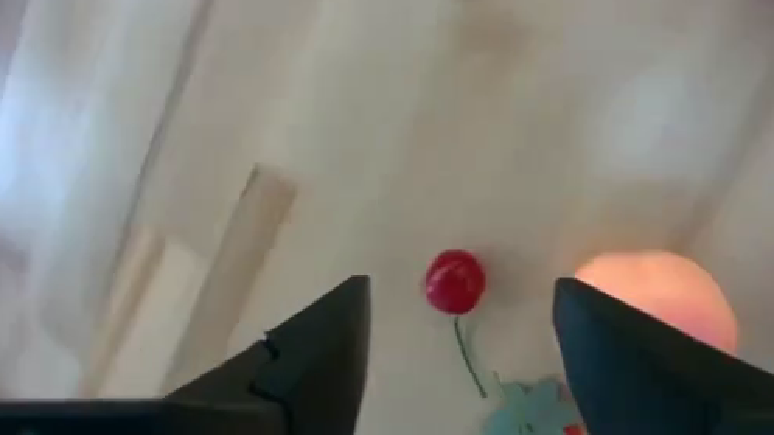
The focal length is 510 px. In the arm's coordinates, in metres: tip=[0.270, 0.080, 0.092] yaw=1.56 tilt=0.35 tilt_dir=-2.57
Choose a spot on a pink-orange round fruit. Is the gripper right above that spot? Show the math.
Pink-orange round fruit: at (659, 299)
Going straight down, the gripper lands at: (490, 243)
Offset right in the picture ≈ 0.055 m
Offset up in the picture ≈ -0.011 m
Picture right, in the arm's axes = (cos(yaw), sin(yaw)) = (cos(1.56), sin(1.56)) = (0.011, 1.000)
Picture up, in the arm's axes = (-sin(yaw), cos(yaw)) = (-1.000, 0.011)
Move = offset right × picture right + offset up × picture up = 0.055 × (0.011, 1.000) + (-0.011) × (-1.000, 0.011) = (0.012, 0.055) m
New position = tip + move = (0.270, 0.080) + (0.012, 0.055) = (0.282, 0.135) m
Distance to move = √(0.012² + 0.055²) = 0.056 m
Lined up (within 0.02 m)? 0.056 ≥ 0.02, so no
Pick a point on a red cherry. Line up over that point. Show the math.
Red cherry: at (454, 281)
Going straight down, the gripper lands at: (490, 243)
Offset right in the picture ≈ -0.012 m
Offset up in the picture ≈ -0.012 m
Picture right, in the arm's axes = (cos(yaw), sin(yaw)) = (cos(1.56), sin(1.56)) = (0.011, 1.000)
Picture up, in the arm's axes = (-sin(yaw), cos(yaw)) = (-1.000, 0.011)
Move = offset right × picture right + offset up × picture up = -0.012 × (0.011, 1.000) + (-0.012) × (-1.000, 0.011) = (0.012, -0.012) m
New position = tip + move = (0.270, 0.080) + (0.012, -0.012) = (0.282, 0.068) m
Distance to move = √(0.012² + (-0.012)²) = 0.017 m
Lined up before the move (within 0.02 m)? 0.017 < 0.02, so yes
